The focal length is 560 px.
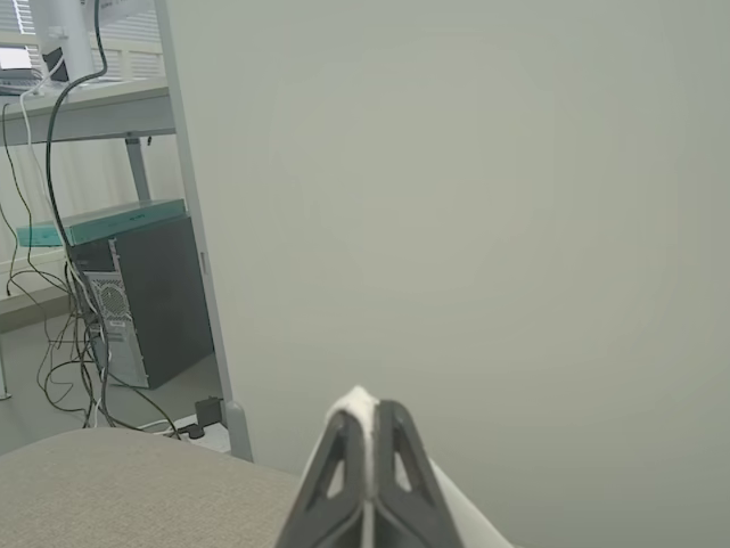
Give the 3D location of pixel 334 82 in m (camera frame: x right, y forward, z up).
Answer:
(-0.033, 0.602, 0.198)

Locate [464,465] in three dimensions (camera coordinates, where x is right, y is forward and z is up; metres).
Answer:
(0.119, 0.659, -0.232)

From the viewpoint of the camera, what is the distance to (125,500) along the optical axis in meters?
0.48

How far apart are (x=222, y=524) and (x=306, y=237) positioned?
13.66 inches

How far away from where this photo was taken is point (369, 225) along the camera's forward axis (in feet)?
2.07

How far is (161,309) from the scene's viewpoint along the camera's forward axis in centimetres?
123.9

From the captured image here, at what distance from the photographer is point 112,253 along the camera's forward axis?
3.669ft

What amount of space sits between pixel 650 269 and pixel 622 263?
24mm

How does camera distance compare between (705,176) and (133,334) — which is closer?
(705,176)

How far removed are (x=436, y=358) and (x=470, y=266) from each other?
0.12 m

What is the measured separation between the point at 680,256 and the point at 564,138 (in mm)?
146

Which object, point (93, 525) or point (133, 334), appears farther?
point (133, 334)

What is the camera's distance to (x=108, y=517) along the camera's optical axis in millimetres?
457

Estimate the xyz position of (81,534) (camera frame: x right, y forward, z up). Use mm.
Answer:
(-234, 438, -215)

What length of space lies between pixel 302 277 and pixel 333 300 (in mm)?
50

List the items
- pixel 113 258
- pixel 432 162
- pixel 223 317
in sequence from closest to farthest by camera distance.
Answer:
pixel 432 162 → pixel 223 317 → pixel 113 258

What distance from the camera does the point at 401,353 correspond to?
66.1cm

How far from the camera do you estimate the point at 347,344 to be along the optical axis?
69.7cm

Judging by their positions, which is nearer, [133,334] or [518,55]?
[518,55]

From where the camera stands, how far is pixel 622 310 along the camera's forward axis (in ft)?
1.73

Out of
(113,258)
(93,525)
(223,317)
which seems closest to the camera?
(93,525)

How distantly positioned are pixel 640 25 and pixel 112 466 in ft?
2.03

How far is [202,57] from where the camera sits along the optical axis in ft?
2.22
